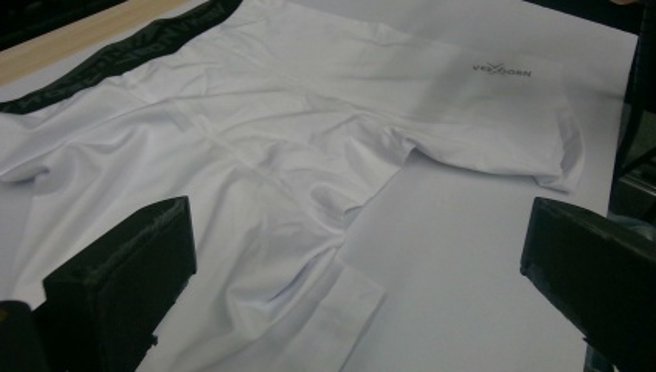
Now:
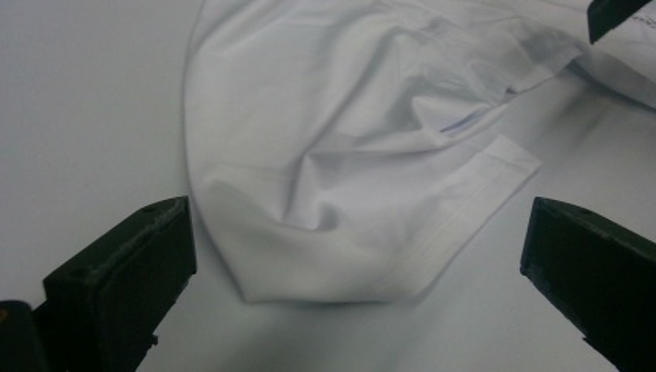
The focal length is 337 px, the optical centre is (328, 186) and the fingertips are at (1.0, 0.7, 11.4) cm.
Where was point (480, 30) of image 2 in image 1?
[320, 142]
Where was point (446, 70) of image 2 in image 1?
[284, 209]
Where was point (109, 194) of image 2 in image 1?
out of view
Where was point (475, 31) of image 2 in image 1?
[316, 146]
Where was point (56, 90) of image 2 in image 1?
out of view
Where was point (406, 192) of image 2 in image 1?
out of view
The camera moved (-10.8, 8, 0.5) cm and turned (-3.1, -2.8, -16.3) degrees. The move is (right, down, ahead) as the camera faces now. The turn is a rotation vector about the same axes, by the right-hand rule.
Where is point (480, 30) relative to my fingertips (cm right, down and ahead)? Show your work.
Match in image 1: (320, 142)
Lens distortion: small
Without the rotation = (320, 142) rotated by (3.1, 2.8, 16.3) degrees = (352, 125)
Parallax in x = 352 - 480 = -128 px
Pixels from centre = 352 - 328 = 24 px
Depth = (focal length * move right - pixels from centre * move ahead) / parallax = (337 * (-10.8) - 24 * 0.5) / (-128) = (-3639.6 - 12) / (-128) = -3651.6 / (-128) = 28.5 cm
Right of the camera: about 13.0 cm
Down from the camera: about -13.3 cm
From the fingertips = (right, down, depth) - fingertips = (13.0, -13.3, 28.5) - (1.0, 0.7, 11.4) = (12.0, -14.0, 17.1) cm
Between the fingers? no
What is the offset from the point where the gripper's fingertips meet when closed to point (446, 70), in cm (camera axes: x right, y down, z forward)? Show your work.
Match in image 1: (284, 209)
Lens distortion: small
Without the rotation = (284, 209) rotated by (3.1, 2.8, 16.3) degrees = (298, 180)
Parallax in x = 298 - 446 = -148 px
Pixels from centre = 298 - 328 = -30 px
Depth = (focal length * move right - pixels from centre * move ahead) / parallax = (337 * (-10.8) - (-30) * 0.5) / (-148) = (-3639.6 - (-15)) / (-148) = -3624.6 / (-148) = 24.5 cm
Right of the camera = (x - centre x) * depth / focal length = (446 - 328) * 24.5 / 337 = 8.6 cm
Down from the camera = (y - centre y) * depth / focal length = (70 - 186) * 24.5 / 337 = -8.4 cm
From the fingertips = (right, down, depth) - fingertips = (8.6, -8.4, 24.5) - (1.0, 0.7, 11.4) = (7.6, -9.1, 13.1) cm
Between the fingers? no
